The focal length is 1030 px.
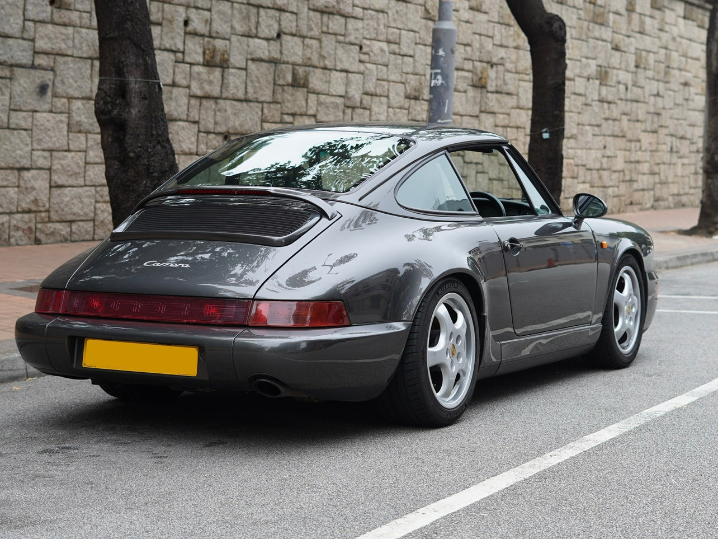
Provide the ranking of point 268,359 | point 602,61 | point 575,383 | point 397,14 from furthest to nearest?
point 602,61 > point 397,14 > point 575,383 > point 268,359

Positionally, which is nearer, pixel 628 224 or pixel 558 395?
pixel 558 395

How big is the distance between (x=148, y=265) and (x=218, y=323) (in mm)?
459

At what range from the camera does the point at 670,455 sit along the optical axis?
439 cm

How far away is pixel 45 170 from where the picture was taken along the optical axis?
11.6 meters

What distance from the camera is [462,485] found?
389 cm

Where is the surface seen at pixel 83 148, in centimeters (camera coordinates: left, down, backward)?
(321, -142, -1204)

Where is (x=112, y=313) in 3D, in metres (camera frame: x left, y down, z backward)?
(1.03, 0.18, -4.30)

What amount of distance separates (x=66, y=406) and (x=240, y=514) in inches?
80.6

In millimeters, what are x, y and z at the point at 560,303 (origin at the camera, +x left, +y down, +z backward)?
(-1102, 184, -5647)

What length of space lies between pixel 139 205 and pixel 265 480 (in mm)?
1722

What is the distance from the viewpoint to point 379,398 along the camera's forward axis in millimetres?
4636

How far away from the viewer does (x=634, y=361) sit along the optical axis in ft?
22.4

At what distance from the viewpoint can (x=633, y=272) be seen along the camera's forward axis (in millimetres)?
6539

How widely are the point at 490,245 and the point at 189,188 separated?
4.88 ft

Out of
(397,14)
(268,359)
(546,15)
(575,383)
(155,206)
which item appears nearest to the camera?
(268,359)

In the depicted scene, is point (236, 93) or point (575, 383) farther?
point (236, 93)

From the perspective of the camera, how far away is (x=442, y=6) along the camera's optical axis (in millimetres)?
10777

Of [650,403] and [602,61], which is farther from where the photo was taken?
[602,61]

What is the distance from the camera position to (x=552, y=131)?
511 inches

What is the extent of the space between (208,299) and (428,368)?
1.07m

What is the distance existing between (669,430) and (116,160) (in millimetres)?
5132

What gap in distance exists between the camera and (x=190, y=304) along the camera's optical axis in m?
4.16
